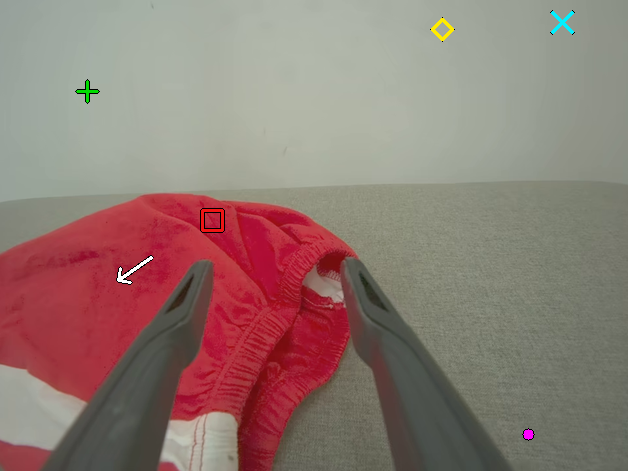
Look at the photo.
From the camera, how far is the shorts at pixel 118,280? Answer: 7.9 inches
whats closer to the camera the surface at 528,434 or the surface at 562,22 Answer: the surface at 528,434
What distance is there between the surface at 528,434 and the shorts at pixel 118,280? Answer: 9.8 inches
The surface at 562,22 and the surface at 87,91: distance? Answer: 30.2 inches
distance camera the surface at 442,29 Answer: 19.2 inches
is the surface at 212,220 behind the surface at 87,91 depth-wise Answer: no
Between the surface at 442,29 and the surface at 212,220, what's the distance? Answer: 18.3 inches
